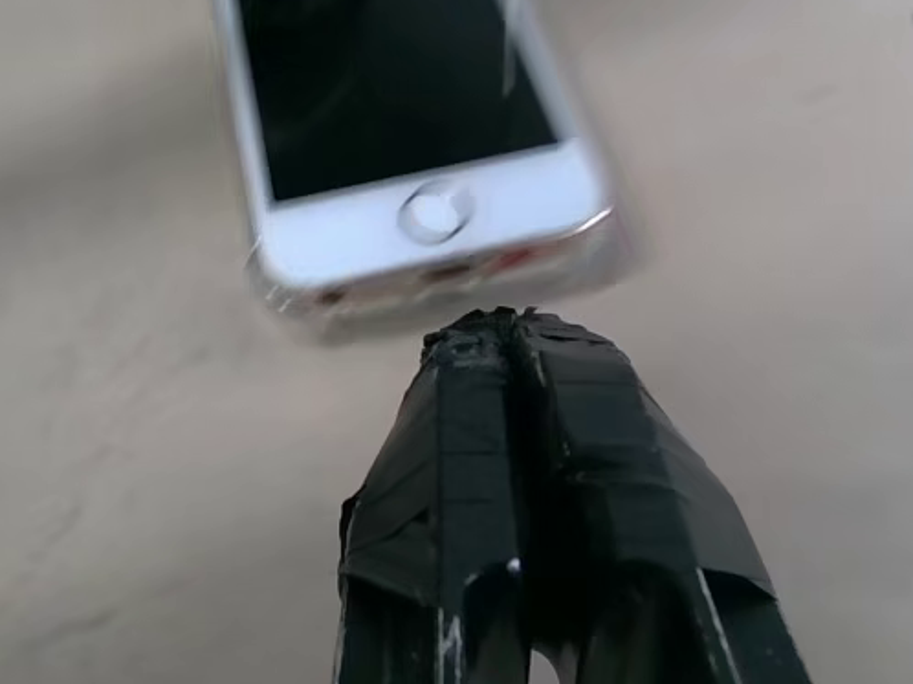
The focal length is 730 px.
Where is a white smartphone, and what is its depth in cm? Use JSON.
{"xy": [442, 184], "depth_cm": 12.1}
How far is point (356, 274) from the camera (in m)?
0.12
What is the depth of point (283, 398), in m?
0.12
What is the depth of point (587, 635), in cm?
5.9
